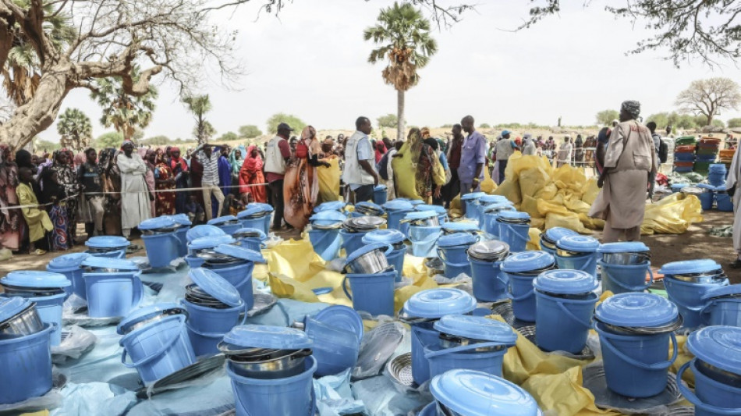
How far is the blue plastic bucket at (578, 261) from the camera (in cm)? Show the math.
Opposite edges: (555, 261), (597, 264)
True size ≈ 31.7 cm
Apparent size = √((597 − 555)² + (264 − 261)²) = 42 px
Focal length ≈ 500 px
Depth = focal length × true size / apparent size = 500 × 31.7 / 42 = 377.4 cm
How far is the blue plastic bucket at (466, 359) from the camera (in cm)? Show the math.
Opposite edges: (423, 352), (506, 351)
True size ≈ 37.4 cm
Apparent size = √((506 − 423)² + (352 − 351)²) = 83 px
Depth = focal length × true size / apparent size = 500 × 37.4 / 83 = 225.3 cm
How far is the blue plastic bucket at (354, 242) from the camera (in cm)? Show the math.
Opposite edges: (340, 233), (366, 233)
True size ≈ 25.6 cm
Apparent size = 366 − 340 = 26 px
Depth = focal length × true size / apparent size = 500 × 25.6 / 26 = 492.3 cm
